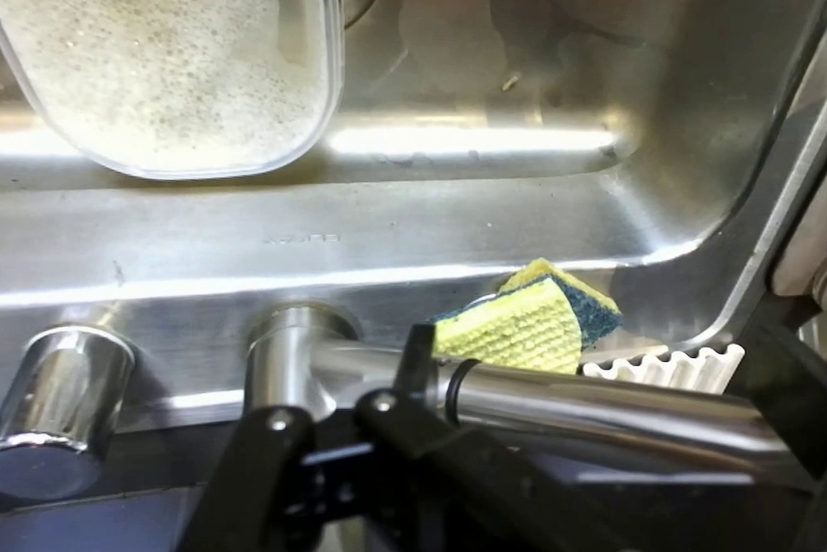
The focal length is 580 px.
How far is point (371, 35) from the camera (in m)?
0.352
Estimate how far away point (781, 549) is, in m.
0.082
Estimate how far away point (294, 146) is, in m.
0.329
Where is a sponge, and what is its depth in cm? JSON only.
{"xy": [513, 328], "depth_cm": 28.0}
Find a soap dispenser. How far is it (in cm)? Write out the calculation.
Pixel: (62, 408)
Endpoints: (23, 499), (96, 328)
Apparent size = √((96 - 23)² + (499 - 328)²) = 186 px
Real size ≈ 7.8 cm
Distance = focal length × real size / apparent size = 580 × 7.8 / 186 = 24.3 cm
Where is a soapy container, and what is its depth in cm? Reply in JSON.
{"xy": [178, 80], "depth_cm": 29.6}
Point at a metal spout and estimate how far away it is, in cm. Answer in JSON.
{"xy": [615, 404], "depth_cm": 16.8}
